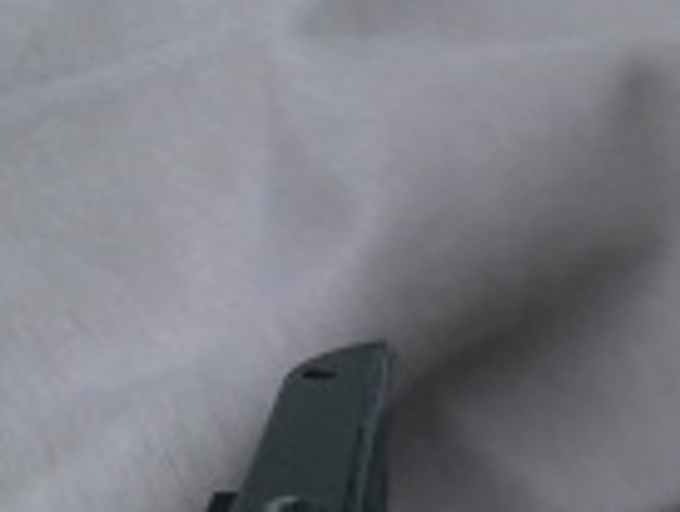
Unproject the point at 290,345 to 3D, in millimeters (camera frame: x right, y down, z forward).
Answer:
(-6, 12, 147)

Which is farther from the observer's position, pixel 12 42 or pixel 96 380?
pixel 12 42

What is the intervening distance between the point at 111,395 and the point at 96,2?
83mm

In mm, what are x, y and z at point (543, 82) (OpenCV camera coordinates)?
(32, -27, 172)

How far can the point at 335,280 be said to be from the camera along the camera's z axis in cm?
15.3

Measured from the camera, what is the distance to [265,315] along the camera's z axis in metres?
0.151

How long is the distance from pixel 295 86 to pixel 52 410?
0.066 metres

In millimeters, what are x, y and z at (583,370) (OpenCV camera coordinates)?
(32, 15, 138)

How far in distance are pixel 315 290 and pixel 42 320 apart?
39 mm

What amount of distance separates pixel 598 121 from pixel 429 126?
26 mm

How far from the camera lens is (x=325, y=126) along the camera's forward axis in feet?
0.567

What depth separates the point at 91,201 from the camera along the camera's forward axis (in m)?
0.171

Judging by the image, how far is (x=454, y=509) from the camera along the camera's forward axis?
12.9 cm

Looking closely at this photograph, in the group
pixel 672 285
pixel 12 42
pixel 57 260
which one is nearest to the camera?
pixel 672 285

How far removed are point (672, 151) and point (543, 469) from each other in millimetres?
56

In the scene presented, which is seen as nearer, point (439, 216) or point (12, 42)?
point (439, 216)

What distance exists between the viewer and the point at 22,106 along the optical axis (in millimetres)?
186

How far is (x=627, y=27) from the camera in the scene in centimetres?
17.7

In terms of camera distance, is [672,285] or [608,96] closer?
[672,285]

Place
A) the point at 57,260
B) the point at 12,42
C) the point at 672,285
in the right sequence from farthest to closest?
the point at 12,42 > the point at 57,260 > the point at 672,285

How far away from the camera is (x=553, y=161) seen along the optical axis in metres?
0.161

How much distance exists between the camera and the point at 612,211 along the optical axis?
0.154 m
